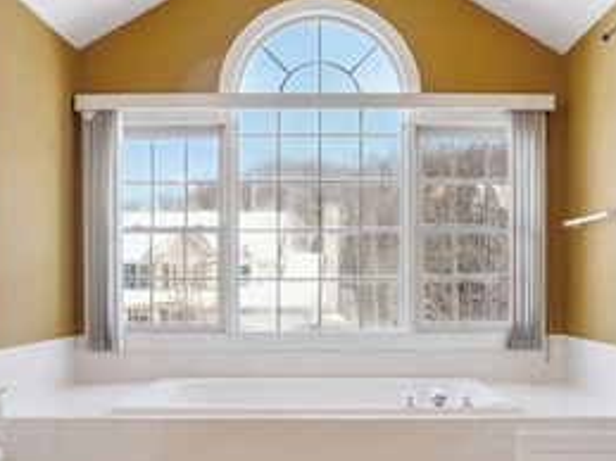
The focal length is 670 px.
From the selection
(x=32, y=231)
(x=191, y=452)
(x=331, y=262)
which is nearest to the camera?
(x=191, y=452)

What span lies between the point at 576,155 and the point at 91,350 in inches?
118

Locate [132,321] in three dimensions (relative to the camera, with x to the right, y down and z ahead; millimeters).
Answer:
(-1076, 578, 4080)

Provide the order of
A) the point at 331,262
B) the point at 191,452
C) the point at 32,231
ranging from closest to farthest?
the point at 191,452
the point at 32,231
the point at 331,262

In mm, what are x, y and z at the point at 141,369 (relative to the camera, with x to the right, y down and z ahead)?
(-982, 837, 3900)

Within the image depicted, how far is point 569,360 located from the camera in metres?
3.78

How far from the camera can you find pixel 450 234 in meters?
4.05

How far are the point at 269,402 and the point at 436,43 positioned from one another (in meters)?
2.30

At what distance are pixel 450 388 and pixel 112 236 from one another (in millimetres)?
2113

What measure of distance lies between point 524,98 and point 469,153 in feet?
1.40

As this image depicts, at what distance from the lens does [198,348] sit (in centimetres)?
394

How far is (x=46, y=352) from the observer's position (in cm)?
354

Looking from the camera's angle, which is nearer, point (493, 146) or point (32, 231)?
point (32, 231)

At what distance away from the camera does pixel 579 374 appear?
3640 mm

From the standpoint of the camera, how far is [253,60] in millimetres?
4180

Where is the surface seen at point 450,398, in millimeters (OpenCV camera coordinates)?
(767, 907, 3475)

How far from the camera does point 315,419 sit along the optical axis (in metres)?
2.76

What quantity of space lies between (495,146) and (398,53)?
2.62 ft

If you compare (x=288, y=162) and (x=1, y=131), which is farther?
(x=288, y=162)

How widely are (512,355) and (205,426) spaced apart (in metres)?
1.94

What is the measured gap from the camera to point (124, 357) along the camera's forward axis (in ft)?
12.8

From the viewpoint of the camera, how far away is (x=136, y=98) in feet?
13.2

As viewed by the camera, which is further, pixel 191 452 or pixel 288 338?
pixel 288 338
